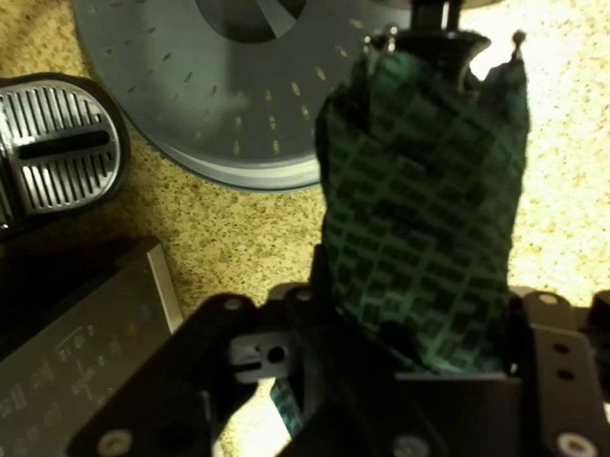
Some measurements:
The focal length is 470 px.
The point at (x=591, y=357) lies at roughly 9 centimeters from the camera.
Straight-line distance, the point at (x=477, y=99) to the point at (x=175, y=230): 31 centimeters.
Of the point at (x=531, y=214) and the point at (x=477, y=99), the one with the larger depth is the point at (x=531, y=214).
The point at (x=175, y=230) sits 38 centimeters from the camera.
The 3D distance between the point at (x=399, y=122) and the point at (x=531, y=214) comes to 31 centimeters.
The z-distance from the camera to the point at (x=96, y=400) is 24 centimeters.
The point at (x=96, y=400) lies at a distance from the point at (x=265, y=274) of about 17 centimeters.
